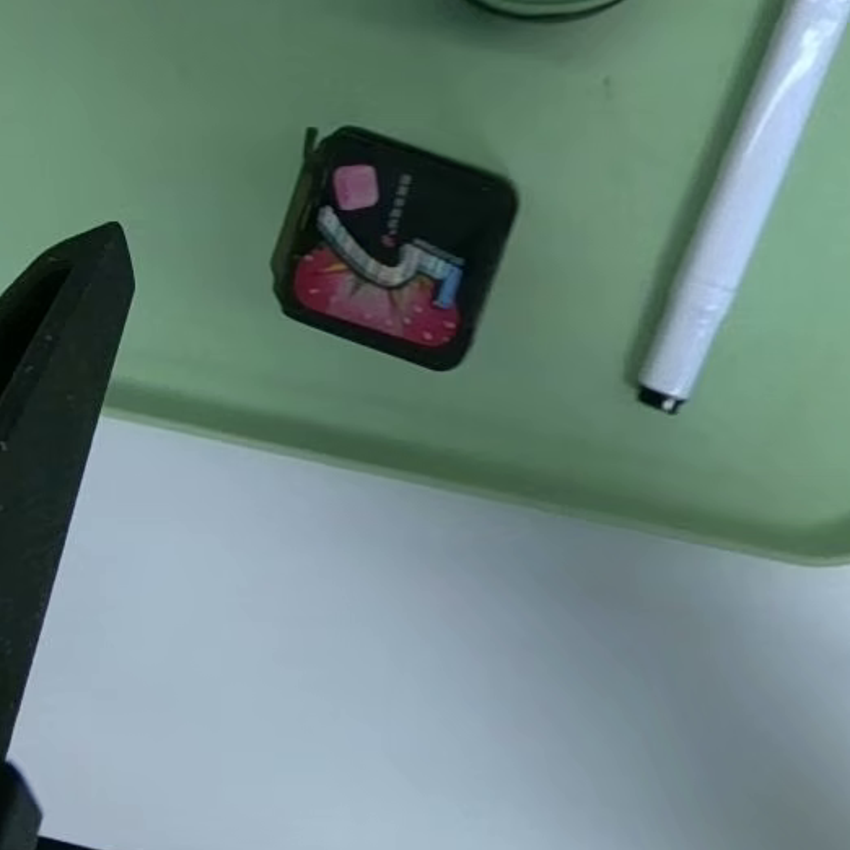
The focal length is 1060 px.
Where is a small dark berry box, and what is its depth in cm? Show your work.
Location: (398, 220)
Edges: (289, 212), (491, 281)
Apparent size = √((491 - 289)² + (281 - 212)²) = 213 px
True size ≈ 4.3 cm
Distance = focal length × true size / apparent size = 1060 × 4.3 / 213 = 21.4 cm
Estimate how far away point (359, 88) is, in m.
0.288
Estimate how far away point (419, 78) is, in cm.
28.7
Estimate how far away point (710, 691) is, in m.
0.302
